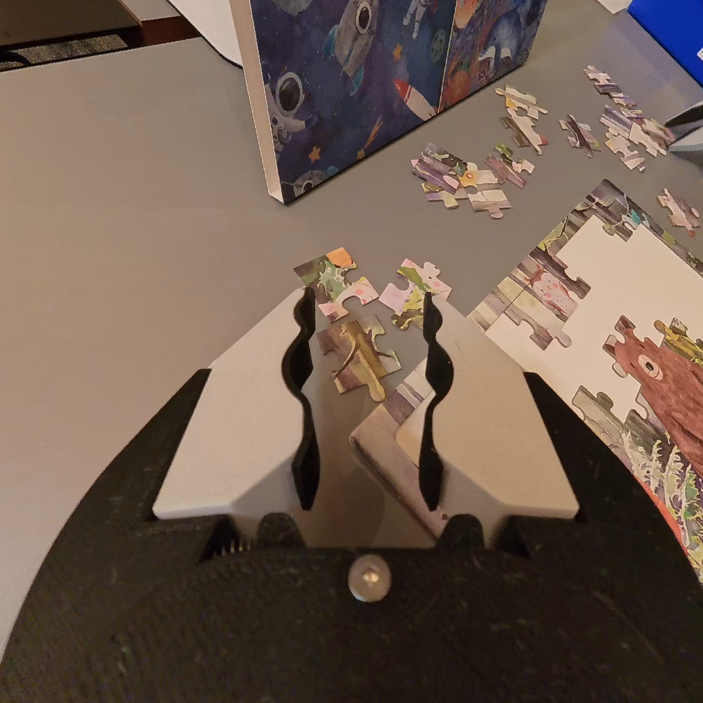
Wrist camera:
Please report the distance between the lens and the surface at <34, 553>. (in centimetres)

12.6

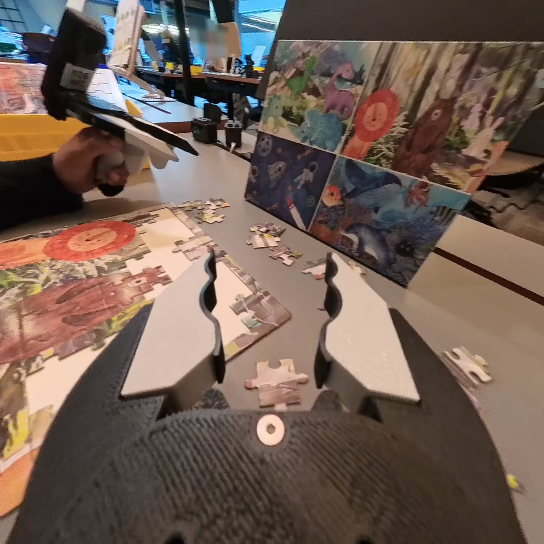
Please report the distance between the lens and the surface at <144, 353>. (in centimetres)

7.0

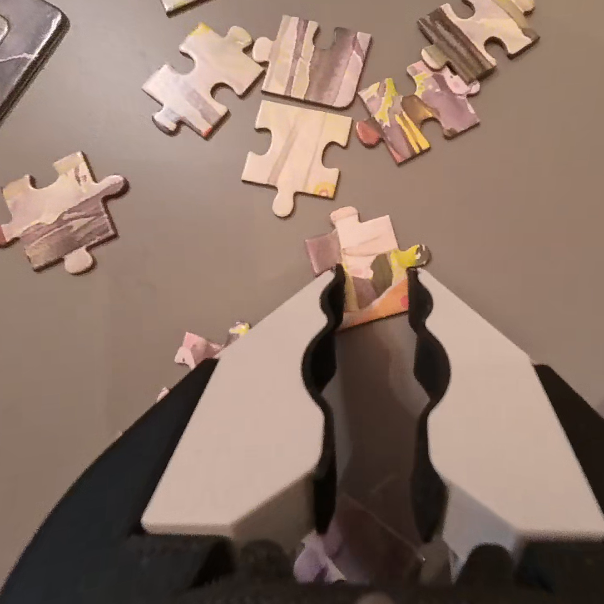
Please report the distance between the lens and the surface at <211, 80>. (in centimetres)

17.5

